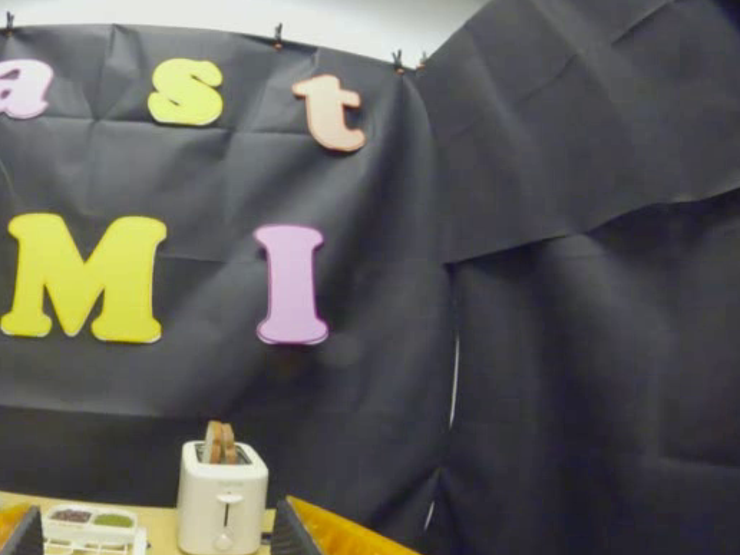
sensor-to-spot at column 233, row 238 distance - 38 in.
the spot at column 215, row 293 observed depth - 36 in.
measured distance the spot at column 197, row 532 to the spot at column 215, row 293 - 22 in.
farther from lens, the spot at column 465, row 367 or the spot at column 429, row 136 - The spot at column 429, row 136.
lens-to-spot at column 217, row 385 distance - 35 in.
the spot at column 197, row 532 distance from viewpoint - 21 in.
